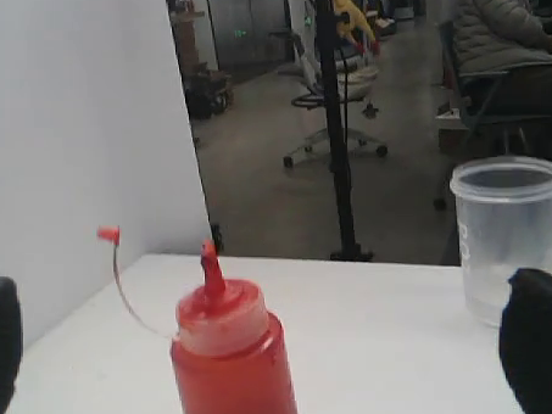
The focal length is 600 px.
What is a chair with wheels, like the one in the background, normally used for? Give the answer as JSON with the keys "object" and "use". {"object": "office chair", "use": "sitting on, usually while working at a desk, and rolling around easily"}
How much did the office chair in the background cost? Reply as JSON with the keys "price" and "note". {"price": null, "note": "The photo doesn't show what the chair cost, so I can't tell."}
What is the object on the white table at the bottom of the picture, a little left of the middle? A red squeeze bottle
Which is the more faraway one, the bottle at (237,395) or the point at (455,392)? Of the bottle at (237,395) and the point at (455,392), the one with the larger depth is the point at (455,392).
